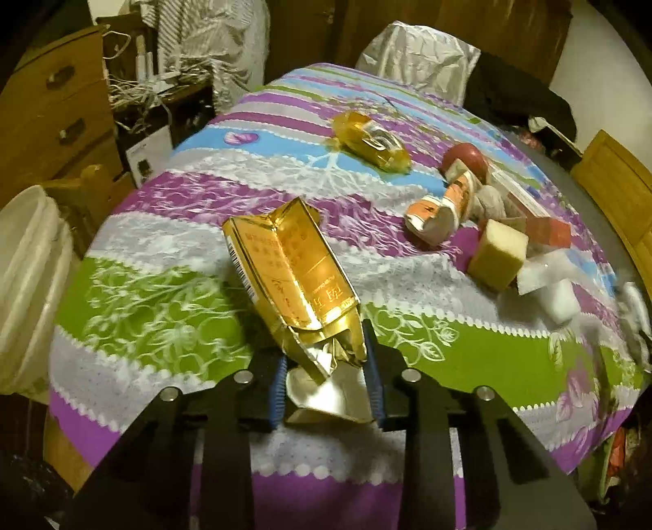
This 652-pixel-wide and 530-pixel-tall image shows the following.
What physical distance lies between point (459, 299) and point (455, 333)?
30 millimetres

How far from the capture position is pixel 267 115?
317 mm

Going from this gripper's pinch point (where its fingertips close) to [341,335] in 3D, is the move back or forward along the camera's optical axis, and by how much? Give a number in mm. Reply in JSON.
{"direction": "back", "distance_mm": 28}

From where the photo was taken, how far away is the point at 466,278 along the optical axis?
179 millimetres

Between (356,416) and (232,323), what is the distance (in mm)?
75

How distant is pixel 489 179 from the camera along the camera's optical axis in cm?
25.9

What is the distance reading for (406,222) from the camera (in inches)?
7.67

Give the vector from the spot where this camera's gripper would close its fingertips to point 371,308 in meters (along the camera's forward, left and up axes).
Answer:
(0.015, -0.026, 0.012)

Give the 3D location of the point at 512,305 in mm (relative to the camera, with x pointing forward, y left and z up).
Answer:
(172, -159, -31)

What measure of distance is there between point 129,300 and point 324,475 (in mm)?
139

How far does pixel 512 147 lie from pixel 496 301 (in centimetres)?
80.9

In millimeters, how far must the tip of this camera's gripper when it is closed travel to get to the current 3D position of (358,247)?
70

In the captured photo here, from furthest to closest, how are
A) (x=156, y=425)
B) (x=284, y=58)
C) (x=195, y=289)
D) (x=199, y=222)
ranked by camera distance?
(x=284, y=58), (x=199, y=222), (x=195, y=289), (x=156, y=425)

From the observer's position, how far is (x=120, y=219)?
0.490 feet

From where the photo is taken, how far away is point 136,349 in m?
0.097

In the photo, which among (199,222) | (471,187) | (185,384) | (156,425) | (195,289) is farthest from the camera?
(471,187)

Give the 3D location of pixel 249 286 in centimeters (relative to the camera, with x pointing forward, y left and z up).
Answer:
(9.5, 3.1, -0.7)

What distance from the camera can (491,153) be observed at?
20.45 inches

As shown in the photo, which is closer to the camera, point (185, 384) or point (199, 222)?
point (185, 384)

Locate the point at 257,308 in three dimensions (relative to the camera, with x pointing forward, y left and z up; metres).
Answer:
(0.093, 0.028, -0.015)

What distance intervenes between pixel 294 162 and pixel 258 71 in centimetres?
175.8

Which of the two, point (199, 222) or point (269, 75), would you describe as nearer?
point (199, 222)

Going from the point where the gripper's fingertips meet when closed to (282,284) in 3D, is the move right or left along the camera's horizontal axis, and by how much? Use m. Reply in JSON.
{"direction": "left", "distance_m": 0.019}

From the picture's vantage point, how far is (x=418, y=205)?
0.201 metres

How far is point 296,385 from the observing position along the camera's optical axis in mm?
93

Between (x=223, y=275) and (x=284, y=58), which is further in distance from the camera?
(x=284, y=58)

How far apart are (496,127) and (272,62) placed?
1.979m
